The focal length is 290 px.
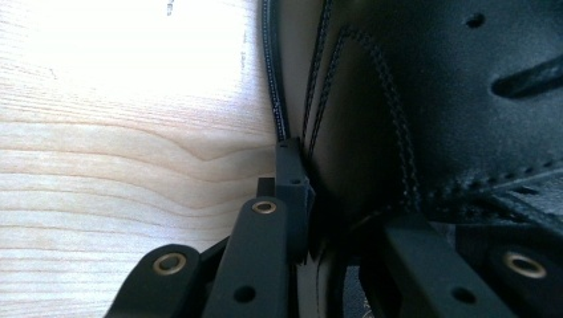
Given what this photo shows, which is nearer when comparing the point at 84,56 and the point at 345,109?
the point at 345,109

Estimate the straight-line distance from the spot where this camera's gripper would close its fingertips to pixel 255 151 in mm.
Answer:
44

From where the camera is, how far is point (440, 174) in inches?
2.59

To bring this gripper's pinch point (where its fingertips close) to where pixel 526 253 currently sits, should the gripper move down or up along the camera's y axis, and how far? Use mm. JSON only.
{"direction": "down", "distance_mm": 18}

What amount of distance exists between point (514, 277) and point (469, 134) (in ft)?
0.098

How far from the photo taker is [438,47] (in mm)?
64

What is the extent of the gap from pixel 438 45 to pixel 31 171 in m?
0.165

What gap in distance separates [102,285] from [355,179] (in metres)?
0.140

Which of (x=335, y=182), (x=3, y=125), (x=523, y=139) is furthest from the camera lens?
(x=3, y=125)

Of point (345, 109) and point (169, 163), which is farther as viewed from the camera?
point (169, 163)

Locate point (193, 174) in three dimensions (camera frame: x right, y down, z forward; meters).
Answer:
(-0.044, 0.007, 0.144)

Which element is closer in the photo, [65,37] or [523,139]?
[523,139]

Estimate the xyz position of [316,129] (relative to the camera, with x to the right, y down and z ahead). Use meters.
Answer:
(0.011, -0.010, 0.092)

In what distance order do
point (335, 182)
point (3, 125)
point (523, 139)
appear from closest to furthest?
point (523, 139), point (335, 182), point (3, 125)

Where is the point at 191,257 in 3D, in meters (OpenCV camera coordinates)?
(-0.019, 0.021, 0.061)

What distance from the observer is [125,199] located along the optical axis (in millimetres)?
139

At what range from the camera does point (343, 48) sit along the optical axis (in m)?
0.078

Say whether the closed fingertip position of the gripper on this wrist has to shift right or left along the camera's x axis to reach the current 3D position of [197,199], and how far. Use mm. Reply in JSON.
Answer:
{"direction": "left", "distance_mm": 53}

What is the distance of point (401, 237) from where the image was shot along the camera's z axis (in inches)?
2.55

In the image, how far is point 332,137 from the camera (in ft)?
0.278

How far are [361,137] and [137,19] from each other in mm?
117

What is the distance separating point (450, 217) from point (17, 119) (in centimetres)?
16.9

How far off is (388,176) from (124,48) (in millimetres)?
127

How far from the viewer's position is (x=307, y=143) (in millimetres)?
99

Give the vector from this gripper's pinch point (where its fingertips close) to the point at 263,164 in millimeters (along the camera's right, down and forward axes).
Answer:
(-19, 1, 39)

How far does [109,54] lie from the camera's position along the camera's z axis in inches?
5.08

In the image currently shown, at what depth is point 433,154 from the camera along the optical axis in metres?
0.066
